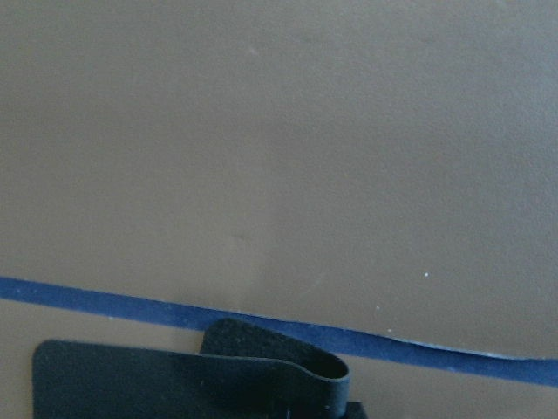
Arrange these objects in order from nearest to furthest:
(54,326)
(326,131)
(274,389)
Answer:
1. (274,389)
2. (326,131)
3. (54,326)

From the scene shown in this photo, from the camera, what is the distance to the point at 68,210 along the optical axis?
17.3 centimetres

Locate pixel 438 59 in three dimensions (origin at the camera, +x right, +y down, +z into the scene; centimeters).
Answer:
(5.8, -5.4, 14.7)

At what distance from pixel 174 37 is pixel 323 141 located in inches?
2.93

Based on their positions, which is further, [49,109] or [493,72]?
[49,109]

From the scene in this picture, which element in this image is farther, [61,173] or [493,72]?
[61,173]

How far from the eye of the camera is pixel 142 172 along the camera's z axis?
0.547ft

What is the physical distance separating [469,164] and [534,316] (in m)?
0.059

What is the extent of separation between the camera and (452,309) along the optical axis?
0.148 m

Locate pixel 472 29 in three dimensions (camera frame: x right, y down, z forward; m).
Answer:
(0.069, -0.064, 0.144)

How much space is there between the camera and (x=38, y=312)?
17.7cm

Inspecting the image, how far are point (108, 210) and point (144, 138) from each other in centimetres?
3.4

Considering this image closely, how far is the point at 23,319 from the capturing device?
0.584 ft

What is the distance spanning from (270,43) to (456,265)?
109 mm

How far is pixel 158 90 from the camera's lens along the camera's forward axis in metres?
0.165

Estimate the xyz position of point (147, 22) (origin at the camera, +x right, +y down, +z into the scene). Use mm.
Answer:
(-54, -76, 165)

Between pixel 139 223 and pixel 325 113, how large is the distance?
0.088 m

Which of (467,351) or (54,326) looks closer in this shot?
(467,351)

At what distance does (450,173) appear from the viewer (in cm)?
14.7

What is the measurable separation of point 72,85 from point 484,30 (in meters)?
0.164

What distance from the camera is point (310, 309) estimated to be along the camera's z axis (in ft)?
0.513

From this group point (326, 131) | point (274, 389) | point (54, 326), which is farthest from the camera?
point (54, 326)

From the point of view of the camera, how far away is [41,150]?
17.5 cm
